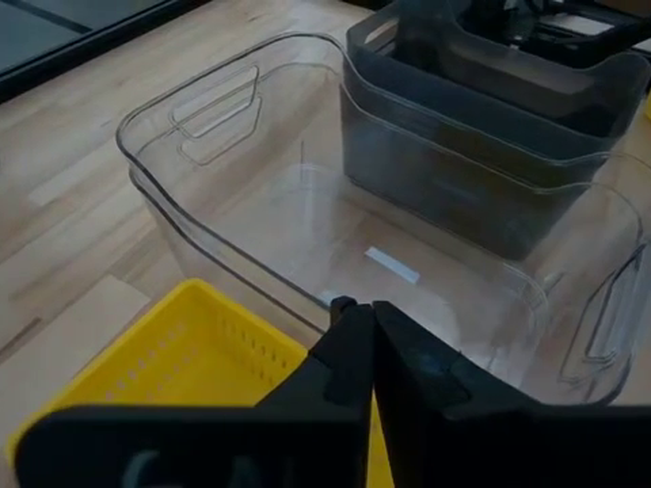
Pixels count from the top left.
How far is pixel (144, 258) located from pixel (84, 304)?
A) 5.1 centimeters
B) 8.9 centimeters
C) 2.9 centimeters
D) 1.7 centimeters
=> A) 5.1 centimeters
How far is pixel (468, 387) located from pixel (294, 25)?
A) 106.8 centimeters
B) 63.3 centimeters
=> B) 63.3 centimeters
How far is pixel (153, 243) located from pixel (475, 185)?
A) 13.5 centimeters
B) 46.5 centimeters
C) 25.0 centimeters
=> C) 25.0 centimeters
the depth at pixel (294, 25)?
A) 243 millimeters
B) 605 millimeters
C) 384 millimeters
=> B) 605 millimeters
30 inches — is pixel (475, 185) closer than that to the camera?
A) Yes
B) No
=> A) Yes
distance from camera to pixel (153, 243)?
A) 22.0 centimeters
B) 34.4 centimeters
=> B) 34.4 centimeters
